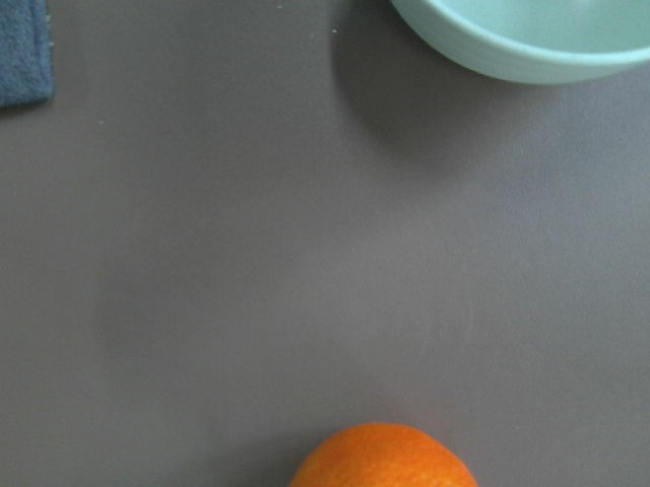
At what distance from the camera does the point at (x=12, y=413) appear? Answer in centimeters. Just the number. 18.4
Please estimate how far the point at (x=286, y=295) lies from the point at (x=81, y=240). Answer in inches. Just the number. 3.4
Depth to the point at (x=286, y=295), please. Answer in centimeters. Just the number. 18.6
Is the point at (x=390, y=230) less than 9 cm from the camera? No
